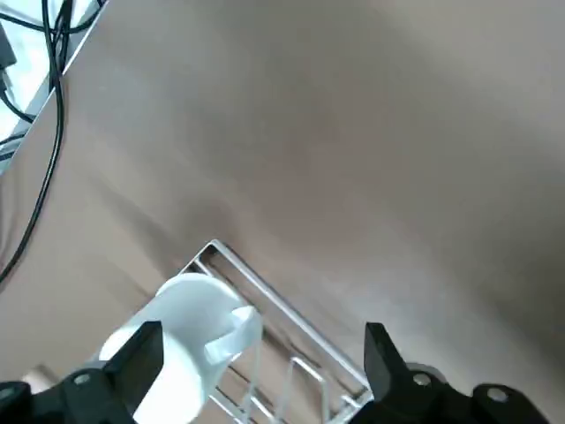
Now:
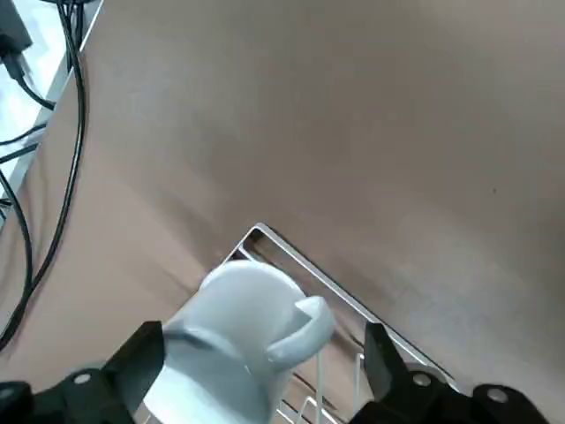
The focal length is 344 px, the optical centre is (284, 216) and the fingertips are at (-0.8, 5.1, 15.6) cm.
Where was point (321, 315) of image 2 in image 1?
[250, 320]
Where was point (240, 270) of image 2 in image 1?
[191, 280]
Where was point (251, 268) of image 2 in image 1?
[200, 279]
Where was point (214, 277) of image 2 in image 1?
[170, 285]
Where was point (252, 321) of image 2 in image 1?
[198, 324]
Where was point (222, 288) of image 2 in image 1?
[176, 295]
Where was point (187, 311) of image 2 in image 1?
[143, 315]
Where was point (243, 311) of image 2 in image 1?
[192, 315]
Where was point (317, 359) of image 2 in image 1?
[256, 359]
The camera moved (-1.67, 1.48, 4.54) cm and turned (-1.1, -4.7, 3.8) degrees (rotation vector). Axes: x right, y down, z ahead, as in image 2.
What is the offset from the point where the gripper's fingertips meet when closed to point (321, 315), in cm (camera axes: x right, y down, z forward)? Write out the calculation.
Match in image 1: (250, 320)
Lens distortion: small
Without the rotation = (250, 320) rotated by (1.1, 4.7, -3.8) degrees = (285, 314)
Disparity in x = 285 - 321 = -36 px
Pixels from centre = 285 - 284 = 1 px
Depth = (focal length * move right - pixels from centre * move ahead) / disparity = (344 * (-1.67) - 1 * 4.54) / (-36) = (-574.48 - 4.54) / (-36) = -579.02 / (-36) = 16.1 cm
Right of the camera = (x - centre x) * depth / focal length = (321 - 284) * 16.1 / 344 = 1.7 cm
Down from the camera = (y - centre y) * depth / focal length = (315 - 216) * 16.1 / 344 = 4.6 cm
Offset = (right, down, depth) - fingertips = (1.7, 4.6, 16.1) - (-0.8, 5.1, 15.6) = (2.5, -0.5, 0.5) cm
Between the fingers? maybe
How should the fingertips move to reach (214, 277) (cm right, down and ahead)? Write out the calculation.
Match in image 1: (170, 285)
Lens distortion: small, but the point shifts too little to triangulate reliably
Depth ~ 19.2 cm
Right of the camera = (x - centre x) * depth / focal length = (214 - 284) * 19.2 / 344 = -3.9 cm
Down from the camera = (y - centre y) * depth / focal length = (277 - 216) * 19.2 / 344 = 3.4 cm
Offset = (right, down, depth) - fingertips = (-3.9, 3.4, 19.2) - (-0.8, 5.1, 15.6) = (-3.1, -1.7, 3.6) cm
Between the fingers? no
